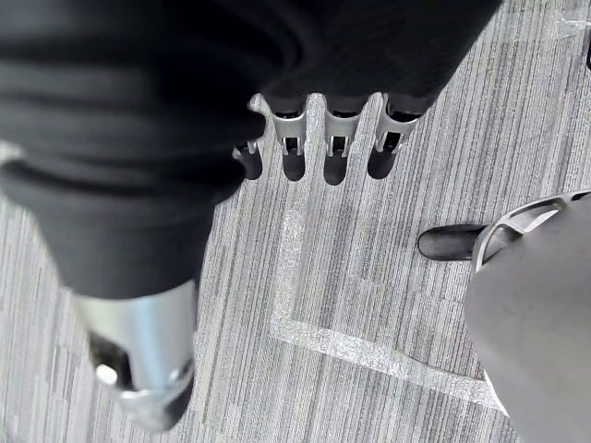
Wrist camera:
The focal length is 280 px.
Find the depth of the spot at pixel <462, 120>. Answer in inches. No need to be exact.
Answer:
approximately 23 inches
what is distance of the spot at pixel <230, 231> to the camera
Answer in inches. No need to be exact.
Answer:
approximately 29 inches
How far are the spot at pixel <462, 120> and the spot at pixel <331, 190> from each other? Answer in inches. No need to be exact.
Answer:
approximately 12 inches
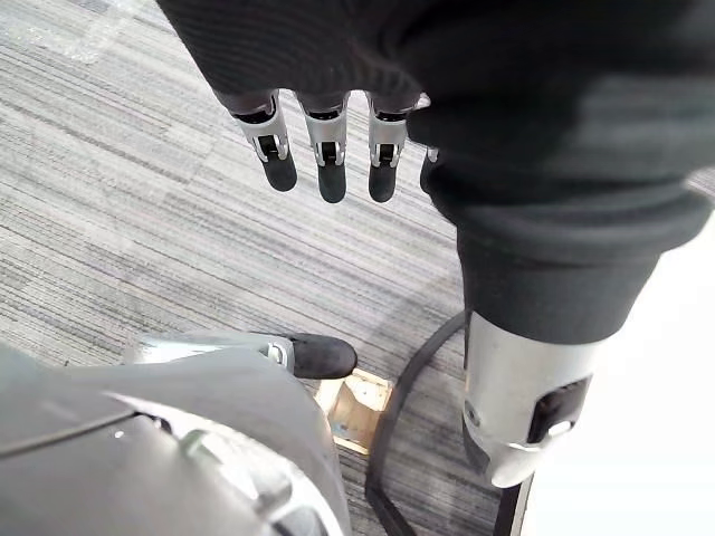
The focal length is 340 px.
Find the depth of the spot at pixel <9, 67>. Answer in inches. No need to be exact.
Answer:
approximately 24 inches
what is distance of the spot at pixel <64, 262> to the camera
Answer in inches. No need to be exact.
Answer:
approximately 21 inches
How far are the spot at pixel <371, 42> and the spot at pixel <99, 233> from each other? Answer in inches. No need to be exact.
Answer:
approximately 26 inches
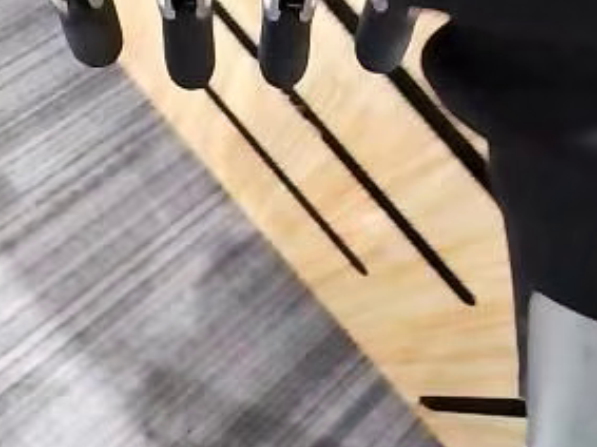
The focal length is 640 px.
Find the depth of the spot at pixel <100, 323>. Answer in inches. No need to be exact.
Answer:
approximately 22 inches
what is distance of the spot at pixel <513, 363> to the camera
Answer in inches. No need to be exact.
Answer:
approximately 16 inches
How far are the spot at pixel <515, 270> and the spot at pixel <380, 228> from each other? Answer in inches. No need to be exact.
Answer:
approximately 13 inches
